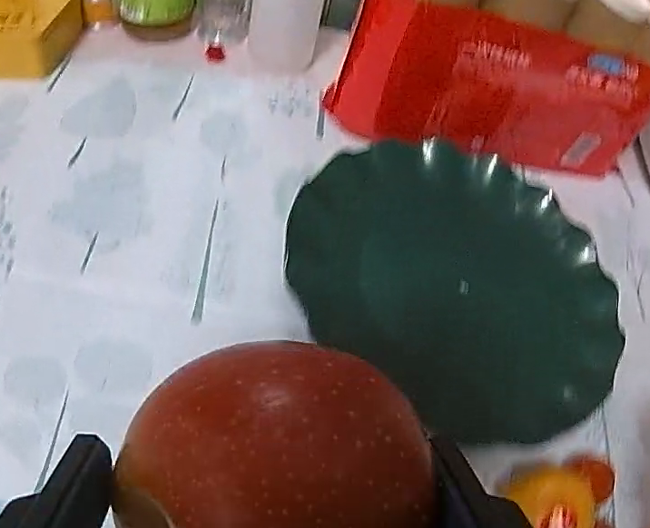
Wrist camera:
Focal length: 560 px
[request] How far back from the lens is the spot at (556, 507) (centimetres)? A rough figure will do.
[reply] 24cm
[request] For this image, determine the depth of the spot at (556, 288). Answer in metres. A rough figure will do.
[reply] 0.39m
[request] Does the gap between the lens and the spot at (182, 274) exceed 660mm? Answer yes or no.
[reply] no
